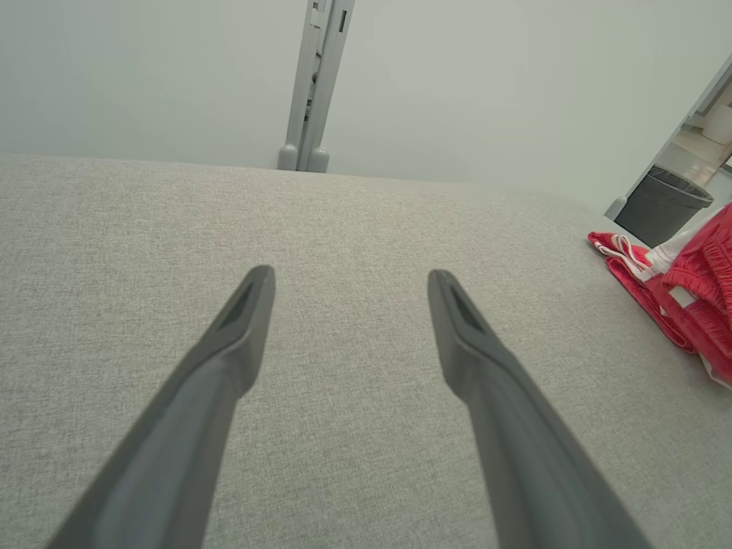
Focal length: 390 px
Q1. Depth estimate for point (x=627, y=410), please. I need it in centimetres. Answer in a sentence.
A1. It's roughly 30.9 centimeters from the lens.

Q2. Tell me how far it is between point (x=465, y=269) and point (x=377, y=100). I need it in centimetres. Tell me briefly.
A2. approx 54.9 centimeters

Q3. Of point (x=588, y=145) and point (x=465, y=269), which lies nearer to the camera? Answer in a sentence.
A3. Point (x=465, y=269) is closer.

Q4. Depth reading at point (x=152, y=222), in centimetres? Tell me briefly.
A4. Maybe 29.6 centimeters.

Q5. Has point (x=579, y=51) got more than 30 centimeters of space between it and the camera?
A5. yes

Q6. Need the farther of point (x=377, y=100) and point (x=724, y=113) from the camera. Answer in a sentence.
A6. I'd go with point (x=724, y=113).

